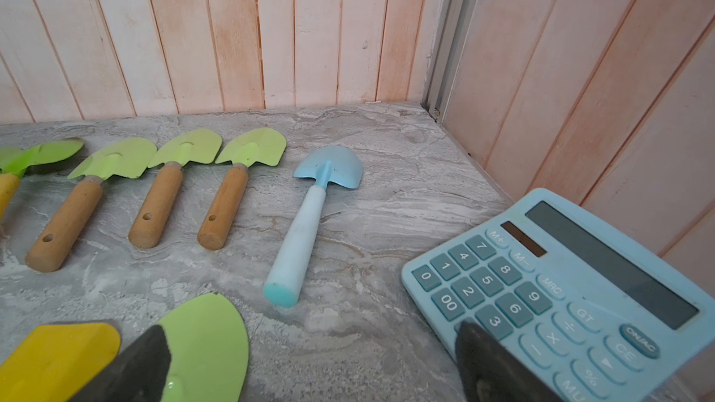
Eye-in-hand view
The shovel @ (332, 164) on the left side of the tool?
no

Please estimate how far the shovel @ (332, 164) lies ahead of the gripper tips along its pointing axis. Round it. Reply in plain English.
22 cm in the pointing direction.

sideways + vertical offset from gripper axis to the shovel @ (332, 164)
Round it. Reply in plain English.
You'd move 1 cm right and 4 cm down.

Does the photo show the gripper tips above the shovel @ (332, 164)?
No.

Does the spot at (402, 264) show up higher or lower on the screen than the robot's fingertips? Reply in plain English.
In the photo, the spot at (402, 264) appears higher than the robot's fingertips.

